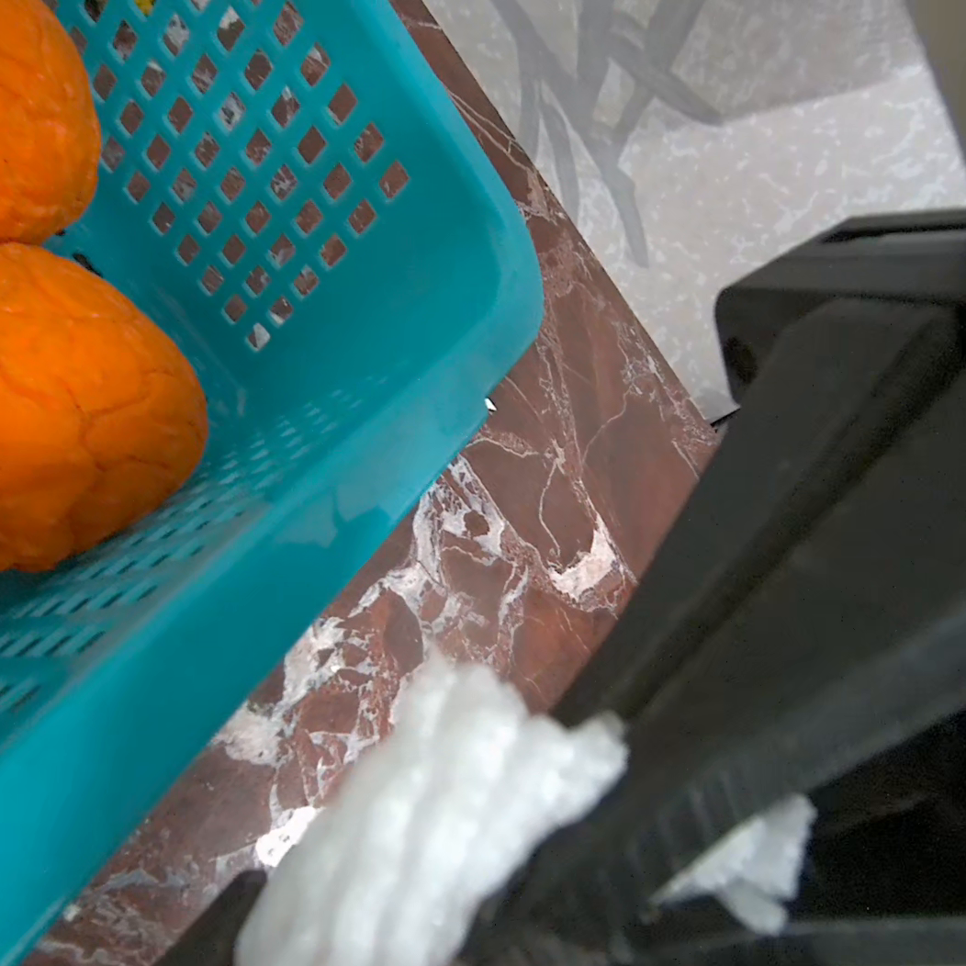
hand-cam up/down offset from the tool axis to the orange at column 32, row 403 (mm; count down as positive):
-58
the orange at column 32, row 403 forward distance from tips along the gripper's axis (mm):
53
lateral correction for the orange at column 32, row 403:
left
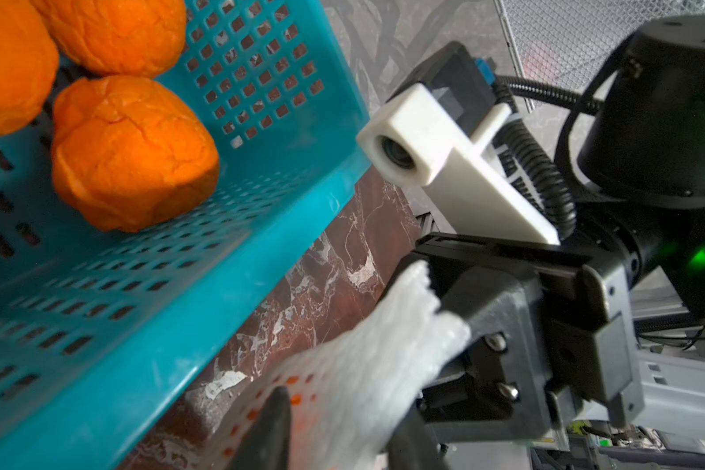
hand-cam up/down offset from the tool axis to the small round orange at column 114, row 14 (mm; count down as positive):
-109
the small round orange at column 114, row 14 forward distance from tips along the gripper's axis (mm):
93
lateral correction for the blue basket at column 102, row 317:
left
